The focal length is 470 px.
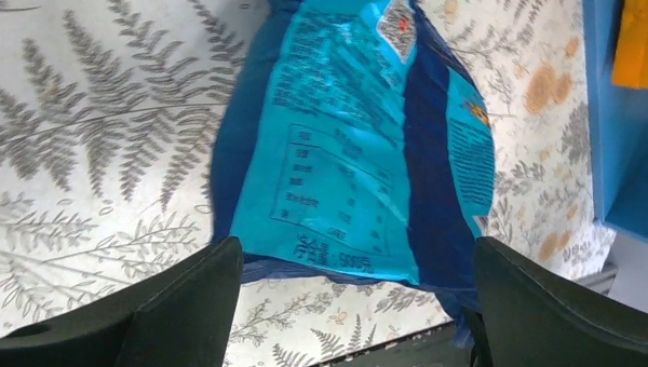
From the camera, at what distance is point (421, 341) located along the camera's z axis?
1.403 feet

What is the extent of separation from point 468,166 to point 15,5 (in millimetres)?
210

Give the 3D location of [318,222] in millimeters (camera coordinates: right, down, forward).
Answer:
(-2, 14, 172)

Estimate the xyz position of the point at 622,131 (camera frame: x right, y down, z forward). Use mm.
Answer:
(356, -62, 519)

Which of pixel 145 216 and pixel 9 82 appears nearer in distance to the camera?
pixel 9 82

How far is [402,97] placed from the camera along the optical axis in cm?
23.1

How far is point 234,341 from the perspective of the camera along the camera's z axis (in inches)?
11.52

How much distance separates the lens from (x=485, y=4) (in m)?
0.320

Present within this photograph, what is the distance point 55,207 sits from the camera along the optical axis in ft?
0.677

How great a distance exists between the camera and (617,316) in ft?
0.248

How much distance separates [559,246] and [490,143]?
1.177ft

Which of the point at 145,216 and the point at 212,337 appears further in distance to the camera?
the point at 145,216

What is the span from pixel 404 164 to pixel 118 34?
0.433ft

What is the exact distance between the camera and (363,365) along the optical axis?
38.4cm

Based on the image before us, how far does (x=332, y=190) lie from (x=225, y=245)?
0.058m

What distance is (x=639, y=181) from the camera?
0.591 meters

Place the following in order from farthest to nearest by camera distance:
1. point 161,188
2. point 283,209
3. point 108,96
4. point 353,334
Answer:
point 353,334 > point 161,188 > point 108,96 > point 283,209

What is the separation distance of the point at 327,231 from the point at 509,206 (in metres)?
0.325

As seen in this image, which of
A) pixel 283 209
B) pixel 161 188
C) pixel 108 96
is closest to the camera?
pixel 283 209

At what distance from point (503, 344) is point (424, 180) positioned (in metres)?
0.111

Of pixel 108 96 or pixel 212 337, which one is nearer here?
pixel 212 337

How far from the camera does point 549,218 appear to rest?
506 mm

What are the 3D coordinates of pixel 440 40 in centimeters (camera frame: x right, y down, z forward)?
(6.9, -8.4, 26.7)
